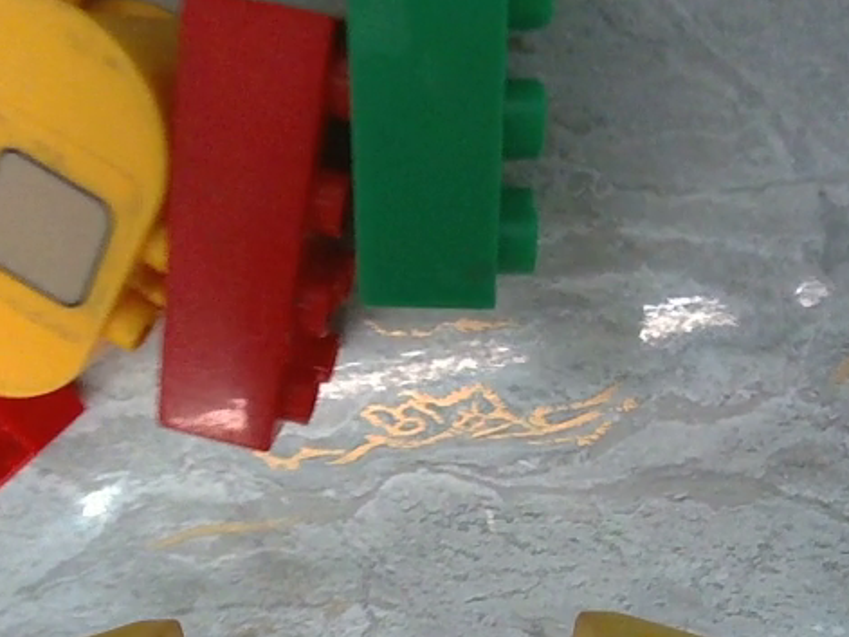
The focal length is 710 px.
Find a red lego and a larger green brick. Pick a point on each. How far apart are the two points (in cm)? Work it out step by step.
Red lego: pixel (260, 267), depth ≈ 9.9 cm
Larger green brick: pixel (440, 114), depth ≈ 8.6 cm
Difference in the image plane ≈ 2.9 cm
Depth difference = 9.9 - 8.6 = 1.3 cm
Straight-line distance = sqrt(difference in the image plane^2 + depth difference^2) = sqrt(2.9^2 + 1.3^2) = 3.2 cm
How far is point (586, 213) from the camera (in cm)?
11.9
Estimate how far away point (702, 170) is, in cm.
11.3
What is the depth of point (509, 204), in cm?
9.5
